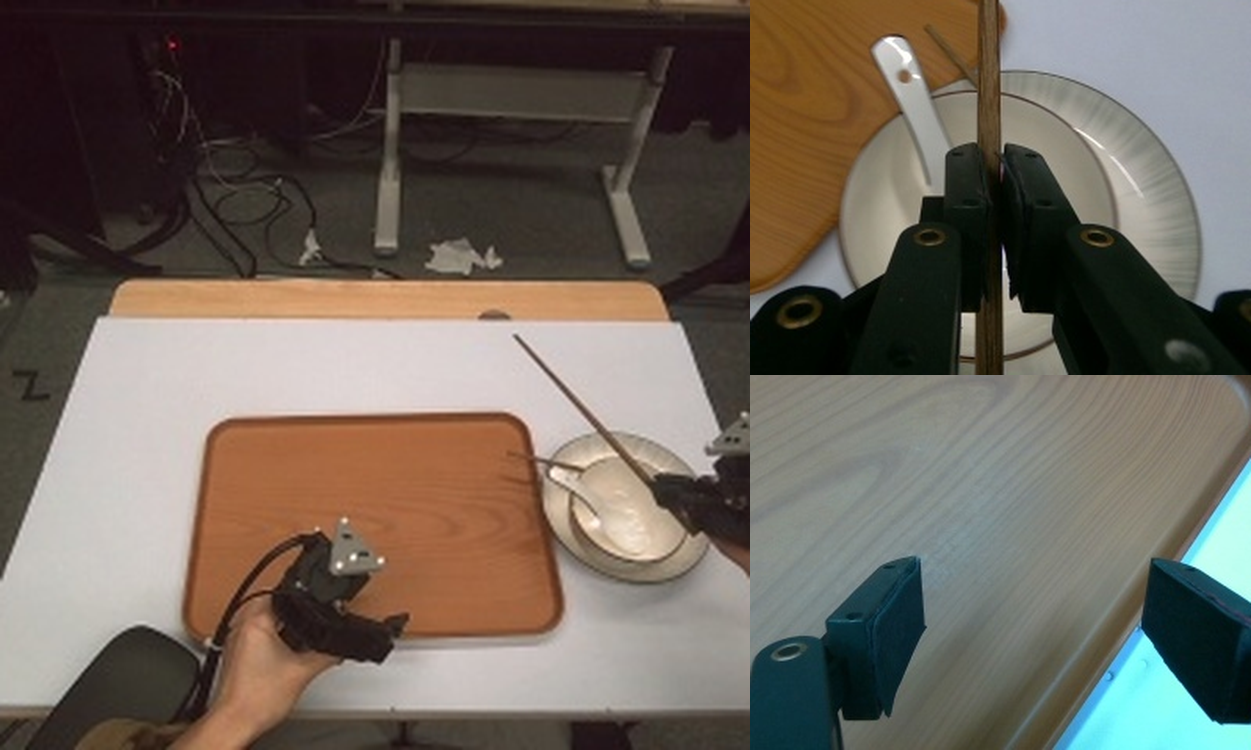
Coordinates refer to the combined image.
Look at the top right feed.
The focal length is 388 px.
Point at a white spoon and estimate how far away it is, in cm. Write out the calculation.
Pixel: (914, 109)
Endpoints: (905, 118), (933, 106)
Apparent span = sqrt((933 - 905)^2 + (118 - 106)^2) = 30 px
Actual span: about 1.4 cm
Distance = focal length * actual span / apparent span = 388 * 1.4 / 30 = 18.1 cm
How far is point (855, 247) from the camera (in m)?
0.153
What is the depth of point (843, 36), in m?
0.285
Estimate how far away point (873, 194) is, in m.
0.166
